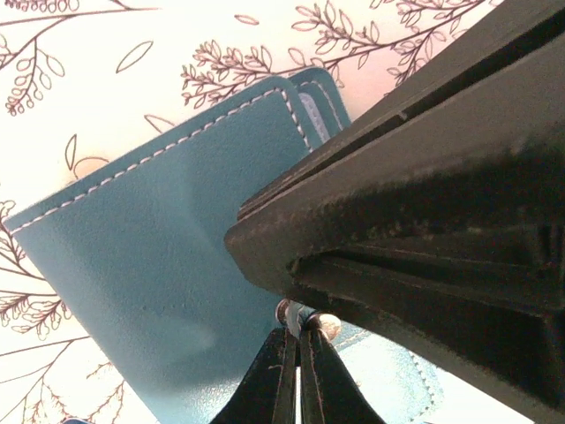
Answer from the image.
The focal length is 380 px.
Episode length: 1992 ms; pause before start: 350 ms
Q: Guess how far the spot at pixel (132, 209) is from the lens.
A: 3.3 inches.
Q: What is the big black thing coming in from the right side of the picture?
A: It is part of the robot's or hand-held gripper, seen close to the camera.
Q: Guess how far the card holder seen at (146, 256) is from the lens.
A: 3.4 inches.
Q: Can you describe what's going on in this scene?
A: A blue-grey, leather-looking holder with pale stitching lies on a light surface printed with leafy branches. Black gripper parts reach over it from the right and from the bottom of the view.
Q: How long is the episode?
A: 1992 ms
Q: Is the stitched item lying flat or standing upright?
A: Lying flat
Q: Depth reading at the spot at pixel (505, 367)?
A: 2.4 inches.
